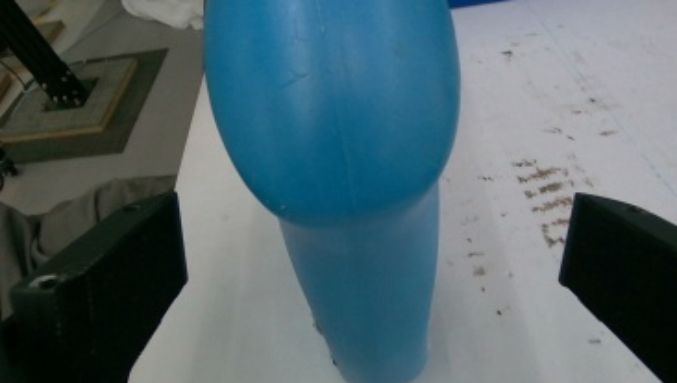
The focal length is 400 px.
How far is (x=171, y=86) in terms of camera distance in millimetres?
1481

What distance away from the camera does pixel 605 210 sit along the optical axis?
0.08 meters

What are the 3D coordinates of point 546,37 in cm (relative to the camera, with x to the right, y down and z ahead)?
(16.7, -12.3, 32.1)

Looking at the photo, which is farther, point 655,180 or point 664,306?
point 655,180

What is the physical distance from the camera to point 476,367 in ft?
0.60

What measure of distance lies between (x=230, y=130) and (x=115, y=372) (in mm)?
46

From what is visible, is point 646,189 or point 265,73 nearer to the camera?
point 265,73

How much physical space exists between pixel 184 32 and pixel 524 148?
5.842 feet

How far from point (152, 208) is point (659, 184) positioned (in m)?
0.26

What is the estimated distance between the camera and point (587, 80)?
285 millimetres

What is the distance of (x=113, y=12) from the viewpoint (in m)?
1.93

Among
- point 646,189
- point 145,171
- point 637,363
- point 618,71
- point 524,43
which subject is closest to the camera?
point 637,363

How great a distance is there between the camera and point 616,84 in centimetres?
27.9

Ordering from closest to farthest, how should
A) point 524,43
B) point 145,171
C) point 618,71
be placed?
point 618,71, point 524,43, point 145,171

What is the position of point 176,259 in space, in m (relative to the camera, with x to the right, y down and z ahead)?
(-0.037, 0.015, 0.090)

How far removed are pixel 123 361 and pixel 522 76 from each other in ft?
1.01

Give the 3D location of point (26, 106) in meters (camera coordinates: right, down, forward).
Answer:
(-1.167, -0.319, 1.470)

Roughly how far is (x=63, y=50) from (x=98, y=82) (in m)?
0.46

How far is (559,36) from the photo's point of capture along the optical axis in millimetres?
321

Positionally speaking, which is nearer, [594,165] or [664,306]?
[664,306]

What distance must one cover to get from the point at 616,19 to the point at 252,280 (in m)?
0.35

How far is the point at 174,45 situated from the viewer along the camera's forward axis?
165.5 cm

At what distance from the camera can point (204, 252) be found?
0.793ft
